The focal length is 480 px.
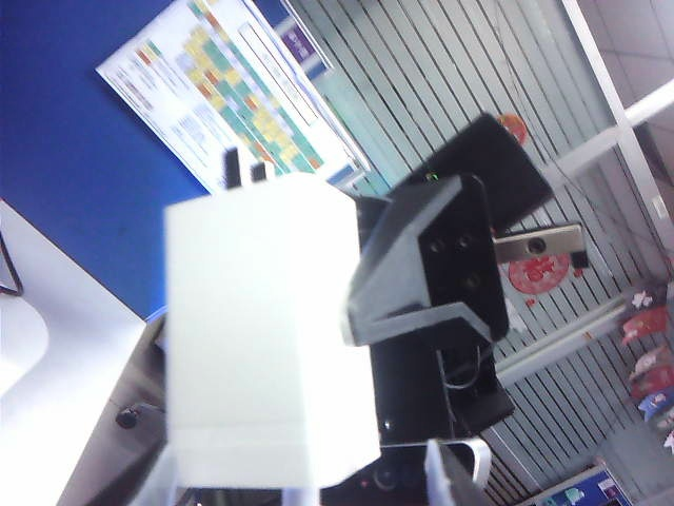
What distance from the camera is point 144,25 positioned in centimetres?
60.1

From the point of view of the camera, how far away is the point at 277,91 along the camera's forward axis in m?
0.65

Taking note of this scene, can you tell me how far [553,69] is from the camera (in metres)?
1.91

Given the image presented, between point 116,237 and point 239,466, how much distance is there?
0.72 meters

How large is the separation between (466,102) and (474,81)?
0.08 metres

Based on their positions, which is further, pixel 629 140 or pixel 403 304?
pixel 629 140

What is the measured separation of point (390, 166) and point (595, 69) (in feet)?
2.93

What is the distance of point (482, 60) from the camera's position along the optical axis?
6.125 ft

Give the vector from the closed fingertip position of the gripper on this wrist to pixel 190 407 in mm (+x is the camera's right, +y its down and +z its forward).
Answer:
(-24, -5, 8)

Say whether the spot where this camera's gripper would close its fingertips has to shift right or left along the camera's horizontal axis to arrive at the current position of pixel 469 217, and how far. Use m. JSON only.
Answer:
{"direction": "right", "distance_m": 0.053}

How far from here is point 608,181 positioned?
7.261ft

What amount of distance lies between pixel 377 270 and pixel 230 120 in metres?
0.60

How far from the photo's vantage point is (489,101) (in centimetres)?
194.0

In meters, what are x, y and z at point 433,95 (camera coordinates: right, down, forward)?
(0.347, -0.632, 1.907)

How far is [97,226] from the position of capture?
2.359 feet

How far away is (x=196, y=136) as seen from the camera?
66.6cm

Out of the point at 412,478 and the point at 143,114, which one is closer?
the point at 412,478

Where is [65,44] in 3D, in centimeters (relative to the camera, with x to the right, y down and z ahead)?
(-35.3, -26.4, 60.5)

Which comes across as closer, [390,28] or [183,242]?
[183,242]

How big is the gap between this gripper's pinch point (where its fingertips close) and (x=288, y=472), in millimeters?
5

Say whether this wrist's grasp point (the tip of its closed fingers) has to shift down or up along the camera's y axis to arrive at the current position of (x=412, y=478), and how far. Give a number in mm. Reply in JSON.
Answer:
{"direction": "down", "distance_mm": 49}

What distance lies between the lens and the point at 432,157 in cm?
26.9

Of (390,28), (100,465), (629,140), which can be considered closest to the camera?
(100,465)

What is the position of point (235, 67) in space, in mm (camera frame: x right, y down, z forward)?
(-146, -245, 632)

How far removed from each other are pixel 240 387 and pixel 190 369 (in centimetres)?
1.4

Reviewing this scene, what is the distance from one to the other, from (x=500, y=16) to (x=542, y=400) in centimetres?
204.1

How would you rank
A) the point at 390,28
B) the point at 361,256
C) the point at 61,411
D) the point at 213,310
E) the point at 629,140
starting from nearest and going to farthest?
the point at 213,310 → the point at 361,256 → the point at 61,411 → the point at 390,28 → the point at 629,140
